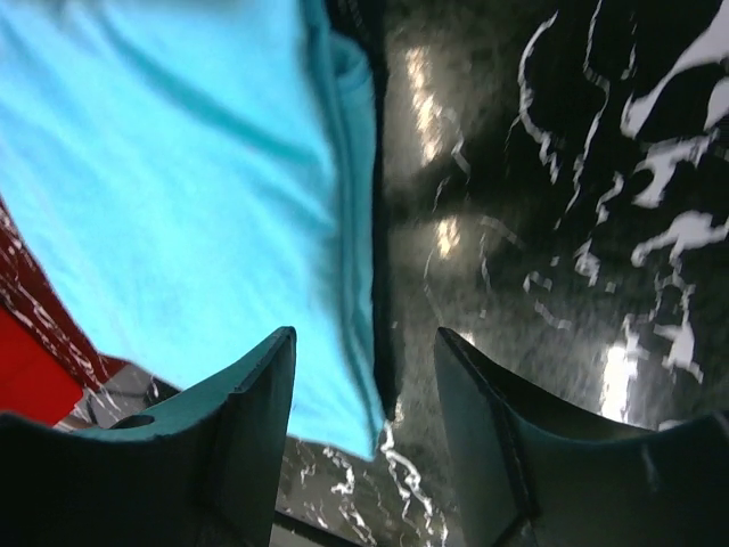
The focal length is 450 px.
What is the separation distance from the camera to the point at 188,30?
0.393 feet

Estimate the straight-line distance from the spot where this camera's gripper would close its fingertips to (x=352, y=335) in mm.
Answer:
26

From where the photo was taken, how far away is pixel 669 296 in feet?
0.42

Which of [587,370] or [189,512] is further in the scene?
[587,370]

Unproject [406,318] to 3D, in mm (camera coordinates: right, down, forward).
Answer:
(15, 16, 182)

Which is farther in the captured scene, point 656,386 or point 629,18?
point 656,386

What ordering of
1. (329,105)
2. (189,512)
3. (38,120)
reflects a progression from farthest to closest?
(38,120) > (329,105) > (189,512)

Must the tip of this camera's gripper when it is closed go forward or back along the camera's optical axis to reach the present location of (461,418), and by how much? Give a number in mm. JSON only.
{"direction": "back", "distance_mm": 40}

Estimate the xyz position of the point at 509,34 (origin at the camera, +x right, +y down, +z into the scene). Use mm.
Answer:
(35, -60, 108)

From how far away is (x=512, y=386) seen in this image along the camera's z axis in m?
0.09

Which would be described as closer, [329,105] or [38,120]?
[329,105]

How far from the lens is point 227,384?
9.5 cm

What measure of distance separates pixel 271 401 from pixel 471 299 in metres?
0.08

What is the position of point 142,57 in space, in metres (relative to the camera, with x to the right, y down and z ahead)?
(-0.068, -0.066, 0.133)

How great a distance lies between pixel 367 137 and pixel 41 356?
467 mm

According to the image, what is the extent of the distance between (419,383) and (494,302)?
6.3 centimetres

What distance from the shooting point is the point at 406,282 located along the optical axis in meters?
0.17

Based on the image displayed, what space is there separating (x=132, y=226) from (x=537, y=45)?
172 millimetres

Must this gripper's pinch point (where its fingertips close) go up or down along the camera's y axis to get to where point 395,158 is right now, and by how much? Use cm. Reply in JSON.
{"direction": "up", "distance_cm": 5.8}

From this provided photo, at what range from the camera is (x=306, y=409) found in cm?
21.2

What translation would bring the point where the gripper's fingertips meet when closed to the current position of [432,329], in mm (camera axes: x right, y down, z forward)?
(27, 1, 30)

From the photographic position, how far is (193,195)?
161 mm

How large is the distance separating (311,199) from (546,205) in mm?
69

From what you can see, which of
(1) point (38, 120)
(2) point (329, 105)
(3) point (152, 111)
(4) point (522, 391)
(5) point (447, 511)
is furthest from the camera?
(5) point (447, 511)

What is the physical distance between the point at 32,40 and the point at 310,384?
16.4cm

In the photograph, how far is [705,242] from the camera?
115mm

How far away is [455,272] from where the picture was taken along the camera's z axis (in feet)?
0.52
